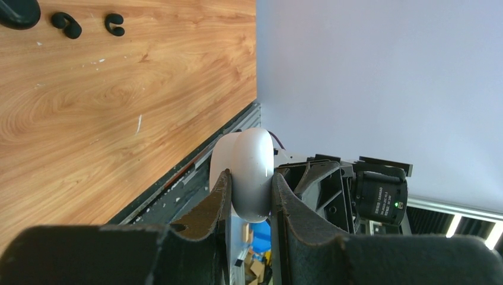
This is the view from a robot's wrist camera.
* **remaining end effector advance to the black earbud at 72,29 (centimeters):** 18.3
* **TCP lateral offset to the black earbud at 72,29 (centimeters; positive means right):** -19.4
